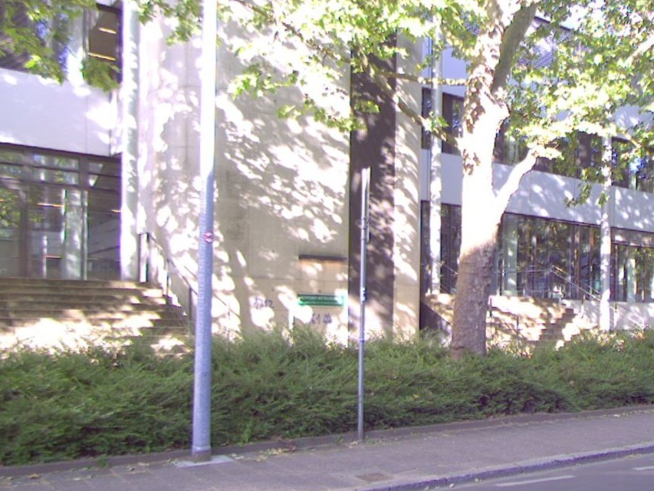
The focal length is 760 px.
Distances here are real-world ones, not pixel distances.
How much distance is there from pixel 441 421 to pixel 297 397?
6.70ft

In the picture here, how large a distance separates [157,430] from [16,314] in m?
7.43

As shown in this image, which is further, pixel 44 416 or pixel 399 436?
pixel 399 436

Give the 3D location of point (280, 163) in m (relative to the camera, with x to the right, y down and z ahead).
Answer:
(-0.98, -1.77, 18.13)

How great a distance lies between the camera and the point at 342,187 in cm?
1886

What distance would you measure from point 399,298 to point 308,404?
10.5 meters

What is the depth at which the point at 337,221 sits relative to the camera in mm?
18726

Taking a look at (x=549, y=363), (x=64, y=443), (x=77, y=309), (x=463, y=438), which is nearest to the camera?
(x=64, y=443)

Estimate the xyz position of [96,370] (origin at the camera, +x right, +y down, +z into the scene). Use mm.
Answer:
(-2612, 1406, 9363)

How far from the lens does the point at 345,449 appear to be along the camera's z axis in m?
8.69

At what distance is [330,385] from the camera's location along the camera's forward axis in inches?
379

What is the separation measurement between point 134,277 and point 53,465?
9866 millimetres

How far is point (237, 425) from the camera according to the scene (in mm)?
8901

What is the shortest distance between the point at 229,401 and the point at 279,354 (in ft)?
2.56

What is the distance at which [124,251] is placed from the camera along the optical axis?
17.3m

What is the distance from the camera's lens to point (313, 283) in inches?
721

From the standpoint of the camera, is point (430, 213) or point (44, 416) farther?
point (430, 213)

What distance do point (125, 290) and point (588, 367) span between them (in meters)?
9.63

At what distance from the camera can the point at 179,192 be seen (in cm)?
1754

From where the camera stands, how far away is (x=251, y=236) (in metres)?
17.6

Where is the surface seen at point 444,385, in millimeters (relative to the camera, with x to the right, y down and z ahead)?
(1618, 1859, 10396)

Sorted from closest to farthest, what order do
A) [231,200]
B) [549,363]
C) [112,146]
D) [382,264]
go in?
1. [549,363]
2. [231,200]
3. [382,264]
4. [112,146]

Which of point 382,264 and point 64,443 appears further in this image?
point 382,264
